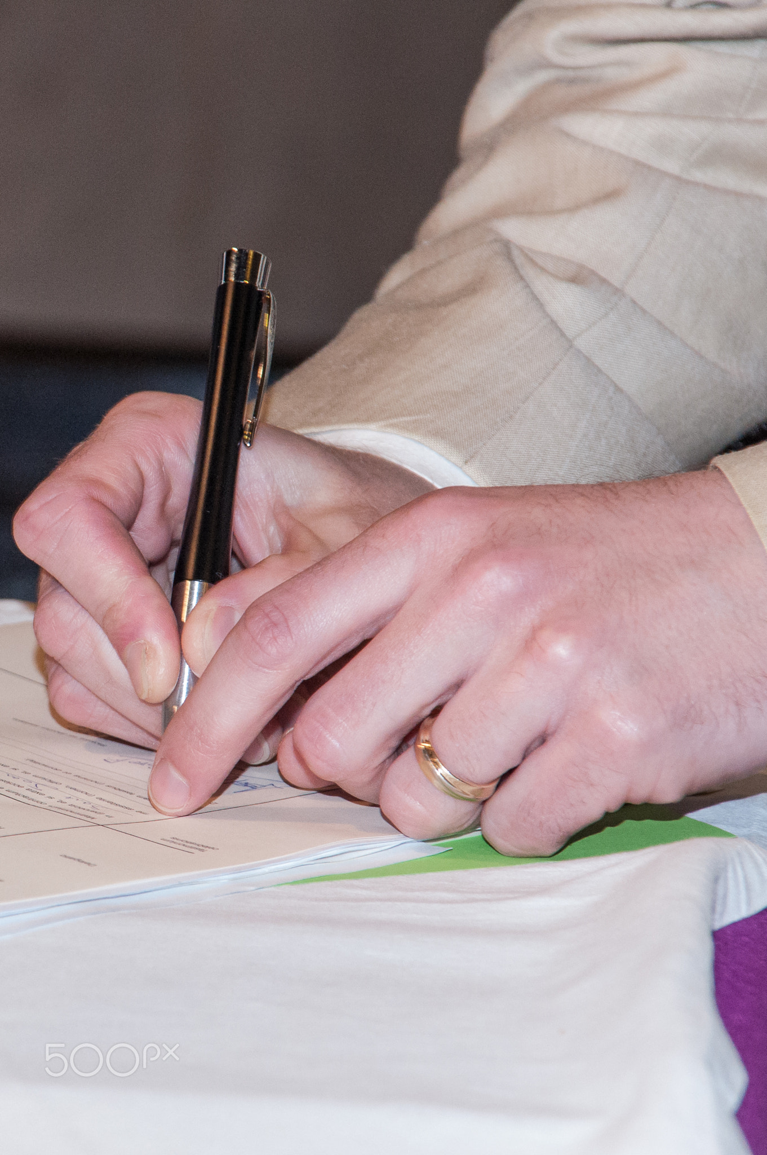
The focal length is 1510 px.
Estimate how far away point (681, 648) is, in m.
0.338
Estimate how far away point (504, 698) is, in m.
0.337
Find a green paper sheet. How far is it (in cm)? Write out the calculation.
Location: (579, 847)
Opposite edges: (292, 885), (731, 836)
Size in the image = √((731 − 292)² + (885 − 836)²) = 442 px
Actual size ≈ 10.4 cm
Distance = focal length × actual size ÷ size in the image = 1510 × 10.4 ÷ 442 = 35.5 cm
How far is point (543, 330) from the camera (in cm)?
48.9
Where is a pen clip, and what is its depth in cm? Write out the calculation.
Location: (261, 366)
Opposite edges: (248, 448), (273, 294)
Size in the image = √((273 − 248)² + (448 − 294)²) = 156 px
Actual size ≈ 4.6 cm
Distance = focal length × actual size ÷ size in the image = 1510 × 4.6 ÷ 156 = 44.5 cm
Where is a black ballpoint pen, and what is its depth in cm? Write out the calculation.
Location: (221, 436)
Opposite edges: (163, 727), (253, 252)
Size in the image = √((253 − 163)² + (727 − 252)²) = 483 px
Actual size ≈ 13.5 cm
Distance = focal length × actual size ÷ size in the image = 1510 × 13.5 ÷ 483 = 42.2 cm
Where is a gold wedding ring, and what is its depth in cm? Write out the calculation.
Location: (443, 773)
Opposite edges: (415, 739), (484, 801)
Size in the image = √((484 − 415)² + (801 − 739)²) = 93 px
Actual size ≈ 2.1 cm
Distance = focal length × actual size ÷ size in the image = 1510 × 2.1 ÷ 93 = 34.1 cm
